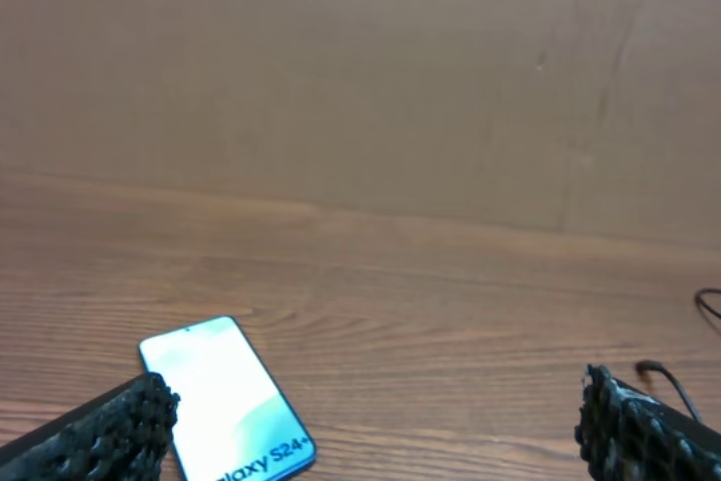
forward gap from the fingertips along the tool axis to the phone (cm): 12
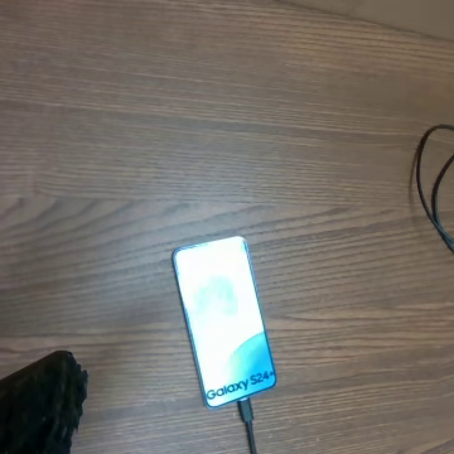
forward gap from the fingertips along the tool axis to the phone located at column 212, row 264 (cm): 28
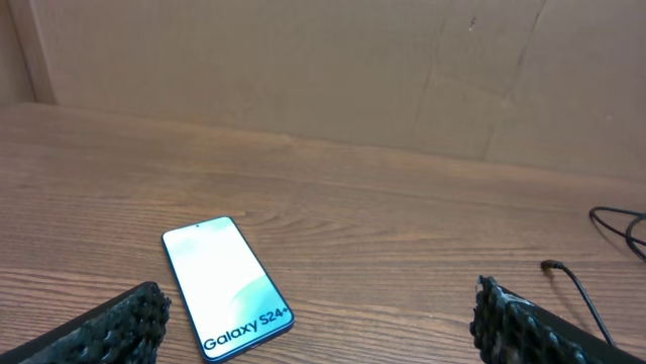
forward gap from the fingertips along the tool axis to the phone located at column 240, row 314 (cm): 12
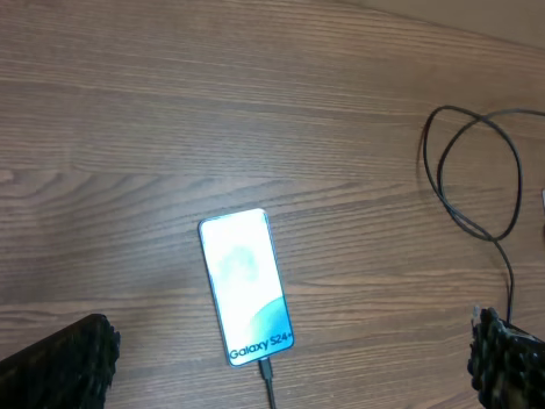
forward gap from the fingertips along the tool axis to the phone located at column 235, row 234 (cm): 28
